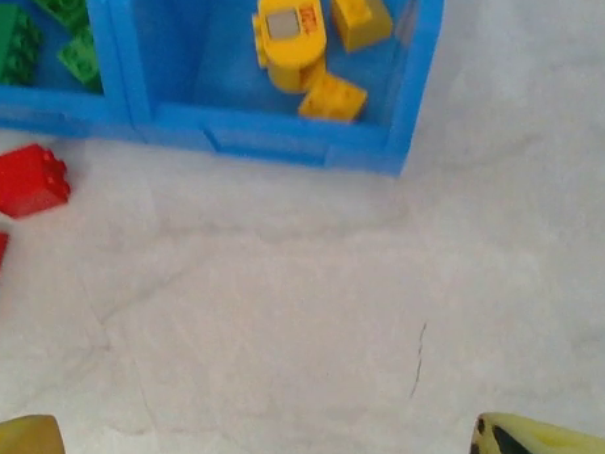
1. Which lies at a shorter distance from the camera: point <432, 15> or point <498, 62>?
point <432, 15>
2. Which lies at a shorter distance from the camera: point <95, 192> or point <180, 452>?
point <180, 452>
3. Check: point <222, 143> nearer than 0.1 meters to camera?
No
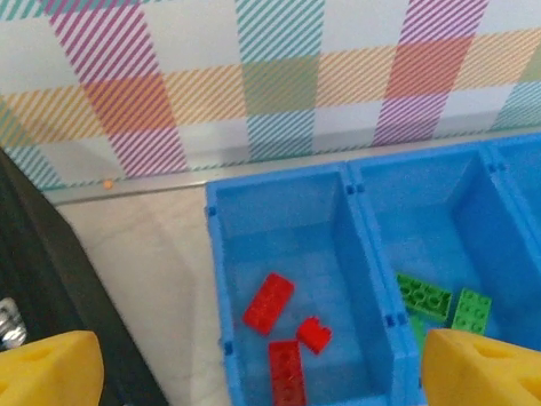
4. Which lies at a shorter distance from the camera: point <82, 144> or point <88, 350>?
point <88, 350>
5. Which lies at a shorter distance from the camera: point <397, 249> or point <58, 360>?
point <58, 360>
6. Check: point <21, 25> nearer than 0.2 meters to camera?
No
